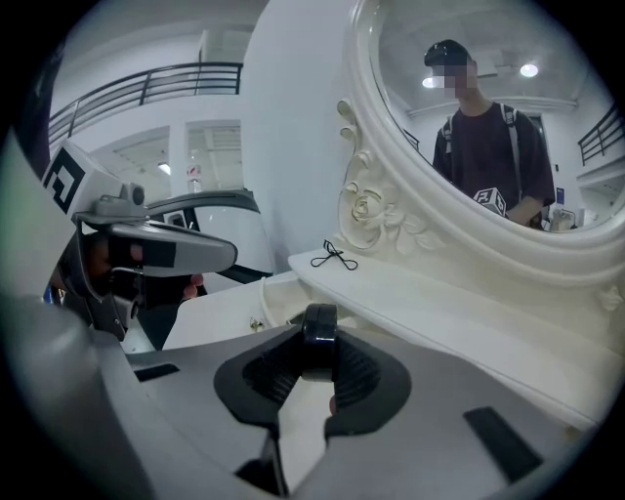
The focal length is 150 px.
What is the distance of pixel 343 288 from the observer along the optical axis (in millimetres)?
194

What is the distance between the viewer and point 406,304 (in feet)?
0.493

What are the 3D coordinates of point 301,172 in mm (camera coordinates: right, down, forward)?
(-57, -295, 502)

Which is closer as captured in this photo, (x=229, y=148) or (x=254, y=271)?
(x=254, y=271)

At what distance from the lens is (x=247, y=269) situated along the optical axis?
0.578 metres

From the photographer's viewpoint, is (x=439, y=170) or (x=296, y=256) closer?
(x=439, y=170)

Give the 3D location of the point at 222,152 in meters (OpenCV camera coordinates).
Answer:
(-1.699, -1.790, 2.083)

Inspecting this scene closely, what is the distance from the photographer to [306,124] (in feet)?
1.303

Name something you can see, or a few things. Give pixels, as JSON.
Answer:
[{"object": "black tube", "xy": [318, 337]}]

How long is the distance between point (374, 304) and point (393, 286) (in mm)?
50

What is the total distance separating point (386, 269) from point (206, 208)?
1.838 feet

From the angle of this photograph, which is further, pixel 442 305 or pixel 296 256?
pixel 296 256

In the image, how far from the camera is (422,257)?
199 mm

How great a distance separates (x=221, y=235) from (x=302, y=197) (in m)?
0.336

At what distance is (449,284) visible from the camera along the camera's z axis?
0.168 m

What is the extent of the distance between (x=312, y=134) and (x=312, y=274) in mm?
437

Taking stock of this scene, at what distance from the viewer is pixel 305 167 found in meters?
0.476

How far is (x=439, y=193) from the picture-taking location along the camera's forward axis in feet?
0.475
